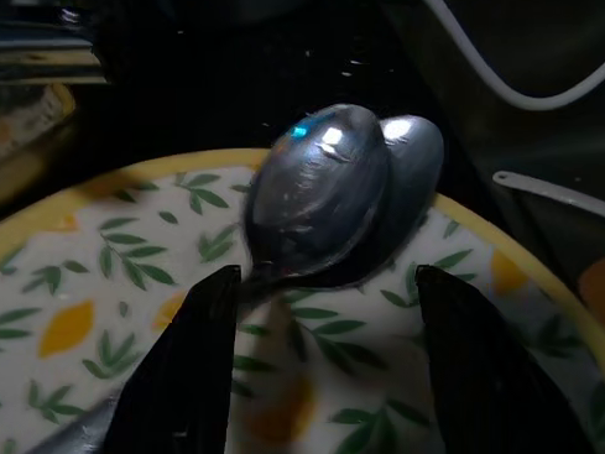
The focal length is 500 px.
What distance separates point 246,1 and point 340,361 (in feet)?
0.72

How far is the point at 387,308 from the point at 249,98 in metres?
0.14

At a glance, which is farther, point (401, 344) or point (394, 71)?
point (394, 71)

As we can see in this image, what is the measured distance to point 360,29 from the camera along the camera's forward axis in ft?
0.94

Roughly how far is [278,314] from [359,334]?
0.02 metres

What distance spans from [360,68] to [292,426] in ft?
0.64

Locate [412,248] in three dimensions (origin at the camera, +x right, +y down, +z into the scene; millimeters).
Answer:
(35, 7, 159)

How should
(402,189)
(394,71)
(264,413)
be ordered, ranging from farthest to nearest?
(394,71) > (402,189) > (264,413)

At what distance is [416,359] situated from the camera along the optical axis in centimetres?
13.6

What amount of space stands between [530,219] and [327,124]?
0.39 metres

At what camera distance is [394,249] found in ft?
0.51

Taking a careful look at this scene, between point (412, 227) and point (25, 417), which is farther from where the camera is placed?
point (412, 227)

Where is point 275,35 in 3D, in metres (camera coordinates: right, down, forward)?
(-0.016, -0.110, 0.283)

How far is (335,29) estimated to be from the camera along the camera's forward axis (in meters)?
0.29

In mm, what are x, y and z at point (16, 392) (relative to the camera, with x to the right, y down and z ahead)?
(-79, 46, 134)

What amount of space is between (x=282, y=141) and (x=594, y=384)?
0.355 ft

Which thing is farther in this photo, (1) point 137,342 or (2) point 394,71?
(2) point 394,71

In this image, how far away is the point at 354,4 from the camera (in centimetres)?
30.6

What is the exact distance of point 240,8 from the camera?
277 millimetres

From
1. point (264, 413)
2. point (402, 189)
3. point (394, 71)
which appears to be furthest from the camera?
point (394, 71)

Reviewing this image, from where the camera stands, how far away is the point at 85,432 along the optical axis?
0.13 metres

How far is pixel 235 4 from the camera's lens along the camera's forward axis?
0.28m

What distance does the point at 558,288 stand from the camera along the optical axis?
0.459 feet
